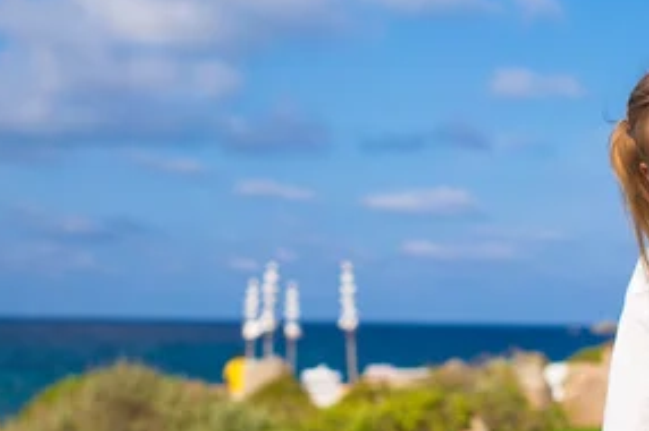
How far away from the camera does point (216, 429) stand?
19.0 m

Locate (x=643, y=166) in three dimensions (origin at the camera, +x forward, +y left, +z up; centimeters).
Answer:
(280, -65, 10)

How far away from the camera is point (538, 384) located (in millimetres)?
26128

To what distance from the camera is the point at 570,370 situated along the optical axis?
1102 inches

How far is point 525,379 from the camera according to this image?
26.0 meters

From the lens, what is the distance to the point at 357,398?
2488cm

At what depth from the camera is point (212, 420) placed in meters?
19.1

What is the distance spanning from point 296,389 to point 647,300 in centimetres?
2362

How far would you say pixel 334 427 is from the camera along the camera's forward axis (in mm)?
22577

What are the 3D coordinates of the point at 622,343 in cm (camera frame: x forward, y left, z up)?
(254, -55, -24)

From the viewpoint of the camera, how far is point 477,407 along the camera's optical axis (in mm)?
24789

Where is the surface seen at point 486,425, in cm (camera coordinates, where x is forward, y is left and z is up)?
(2462, -289, -375)

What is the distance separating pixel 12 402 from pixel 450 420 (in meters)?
38.6

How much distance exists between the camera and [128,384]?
18.6 m
